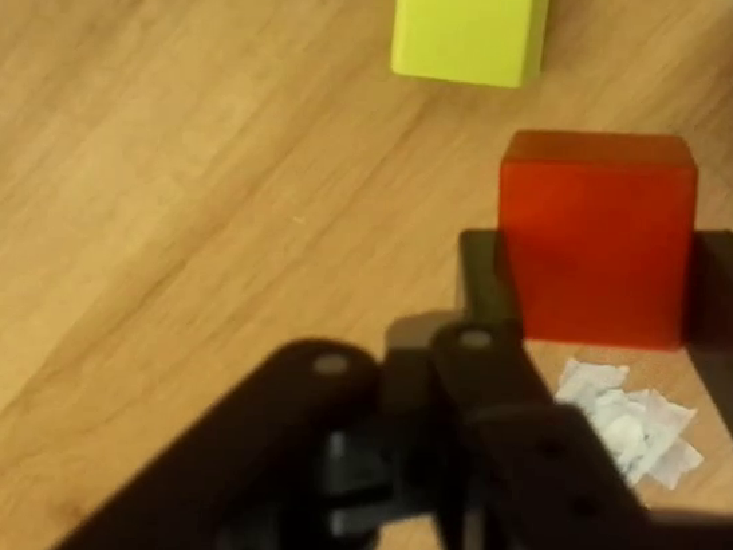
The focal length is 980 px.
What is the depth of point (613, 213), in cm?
16.8
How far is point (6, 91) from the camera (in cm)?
23.9
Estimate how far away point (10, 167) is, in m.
0.244
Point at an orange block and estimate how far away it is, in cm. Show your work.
Pixel: (596, 189)
Edges: (592, 342), (600, 134)
Span in the image = √((600 - 592)² + (342 - 134)²) = 208 px
True span ≈ 3.8 cm
Distance from the camera = focal length · true span / span in the image = 980 · 3.8 / 208 = 17.9 cm
